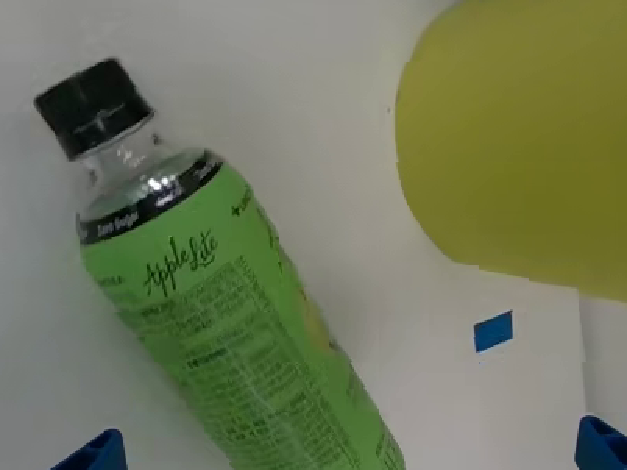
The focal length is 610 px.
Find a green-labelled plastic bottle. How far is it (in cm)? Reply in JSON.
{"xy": [237, 356], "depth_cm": 20.8}
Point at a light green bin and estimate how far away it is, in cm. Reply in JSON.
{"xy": [605, 155], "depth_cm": 22.5}
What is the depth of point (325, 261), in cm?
30.5
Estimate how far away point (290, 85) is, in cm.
28.4
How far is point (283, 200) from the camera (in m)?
0.29
